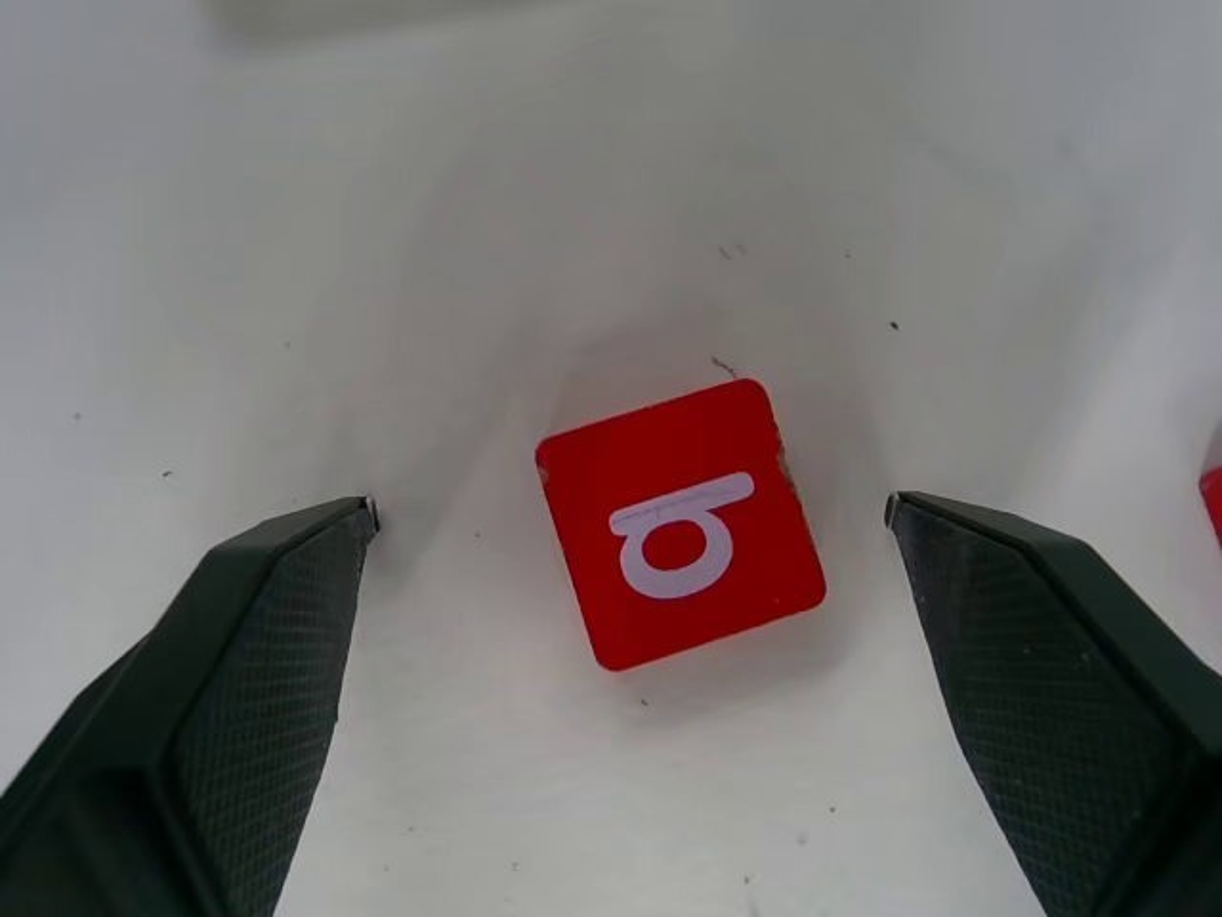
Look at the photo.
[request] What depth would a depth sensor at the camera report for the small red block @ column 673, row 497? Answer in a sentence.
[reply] It's about 0.096 m away.
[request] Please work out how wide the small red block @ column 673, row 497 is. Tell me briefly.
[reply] Looks like 0.030 m.
